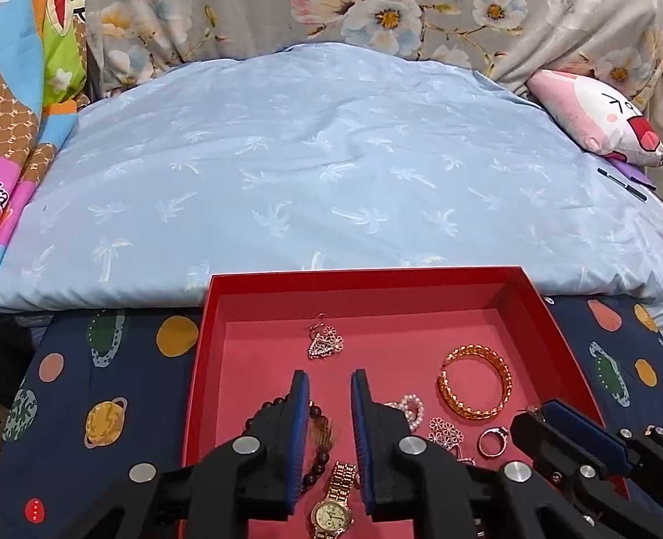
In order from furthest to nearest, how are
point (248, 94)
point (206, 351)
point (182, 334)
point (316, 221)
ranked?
point (248, 94) → point (316, 221) → point (182, 334) → point (206, 351)

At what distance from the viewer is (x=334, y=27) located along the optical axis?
2.487 ft

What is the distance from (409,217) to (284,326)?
15.4 cm

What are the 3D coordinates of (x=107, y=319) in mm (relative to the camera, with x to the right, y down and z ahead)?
(-188, 39, 243)

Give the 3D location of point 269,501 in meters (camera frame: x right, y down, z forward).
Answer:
(-0.013, 0.048, 0.059)

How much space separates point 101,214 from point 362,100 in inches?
19.37

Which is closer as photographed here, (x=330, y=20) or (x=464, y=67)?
(x=330, y=20)

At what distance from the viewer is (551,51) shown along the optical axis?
69.6 centimetres

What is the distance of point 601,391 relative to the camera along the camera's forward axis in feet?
0.700

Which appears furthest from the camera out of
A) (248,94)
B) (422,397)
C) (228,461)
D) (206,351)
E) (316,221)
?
(248,94)

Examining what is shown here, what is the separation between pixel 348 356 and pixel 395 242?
0.104 metres

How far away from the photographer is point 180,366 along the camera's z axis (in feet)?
0.736

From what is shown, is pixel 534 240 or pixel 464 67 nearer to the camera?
pixel 534 240

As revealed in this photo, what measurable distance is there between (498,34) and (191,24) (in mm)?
842

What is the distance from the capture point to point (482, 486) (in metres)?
0.062

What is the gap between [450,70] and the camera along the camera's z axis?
0.821 metres

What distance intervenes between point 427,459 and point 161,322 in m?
0.237

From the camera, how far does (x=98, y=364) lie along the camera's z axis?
217 mm

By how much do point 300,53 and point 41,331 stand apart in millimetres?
857

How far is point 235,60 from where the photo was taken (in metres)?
0.776

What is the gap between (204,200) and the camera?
12.30 inches

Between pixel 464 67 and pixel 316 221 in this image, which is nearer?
pixel 316 221

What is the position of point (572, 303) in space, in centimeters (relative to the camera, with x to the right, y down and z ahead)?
(23.9, 3.0, 27.9)
